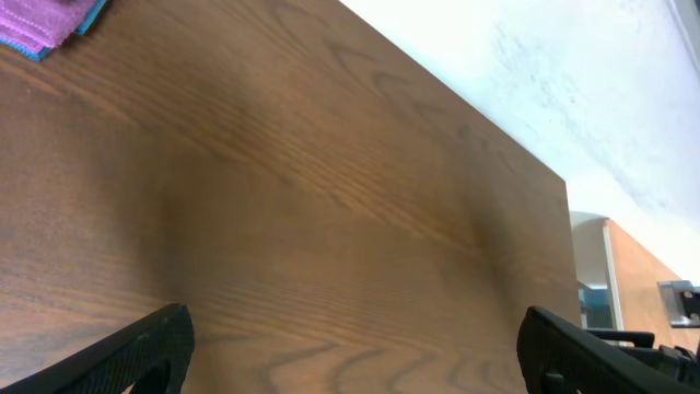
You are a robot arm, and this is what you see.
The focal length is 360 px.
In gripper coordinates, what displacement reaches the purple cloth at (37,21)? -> Left 25.4 cm, up 7.5 cm and forward 24.6 cm.
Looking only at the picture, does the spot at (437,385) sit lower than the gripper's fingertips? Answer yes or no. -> Yes.
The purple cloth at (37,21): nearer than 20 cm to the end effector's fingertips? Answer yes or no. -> No.
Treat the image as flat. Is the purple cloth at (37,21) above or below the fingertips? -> Above.
